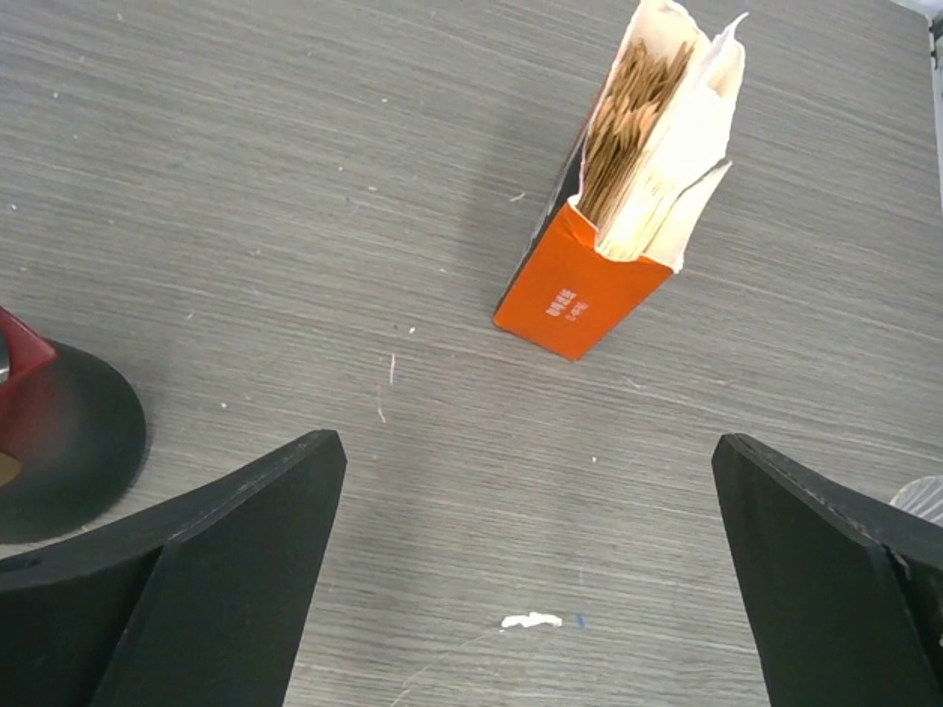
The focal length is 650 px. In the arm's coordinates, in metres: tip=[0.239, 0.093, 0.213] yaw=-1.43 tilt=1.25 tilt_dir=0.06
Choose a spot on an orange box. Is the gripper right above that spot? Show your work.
Orange box: at (569, 286)
Spot straight below the gripper: (437, 540)
Gap right in the image ≈ 0.045 m
Gap up in the image ≈ 0.104 m
Image right, in the arm's axes = (cos(yaw), sin(yaw)) = (cos(-1.43), sin(-1.43)) = (0.140, -0.990)
Image up, in the arm's axes = (-sin(yaw), cos(yaw)) = (0.990, 0.140)
Move = gap right × image right + gap up × image up = 0.045 × (0.140, -0.990) + 0.104 × (0.990, 0.140) = (0.109, -0.030) m
Goal = tip + move = (0.239, 0.093) + (0.109, -0.030) = (0.348, 0.063) m
Length of the move = √(0.109² + (-0.030)²) = 0.113 m
Lined up (within 0.02 m)? 0.113 ≥ 0.02, so no
